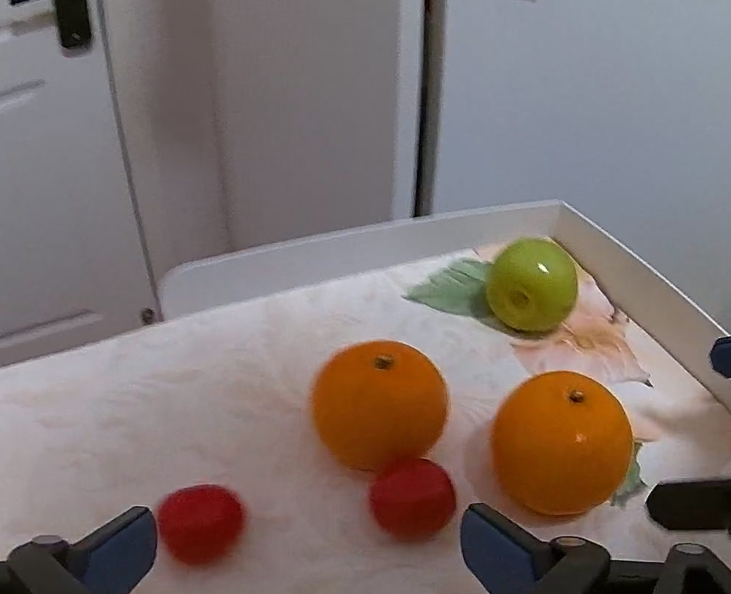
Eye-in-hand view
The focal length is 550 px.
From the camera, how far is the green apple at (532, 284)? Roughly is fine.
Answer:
About 29 centimeters from the camera.
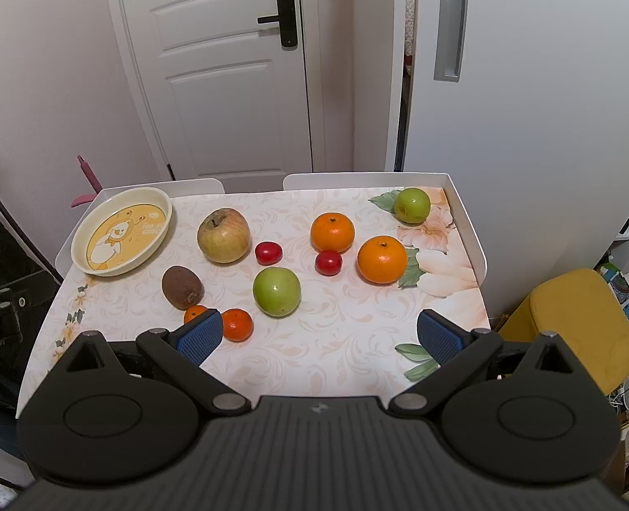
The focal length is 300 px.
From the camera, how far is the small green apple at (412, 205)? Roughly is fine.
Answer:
About 42 centimeters from the camera.
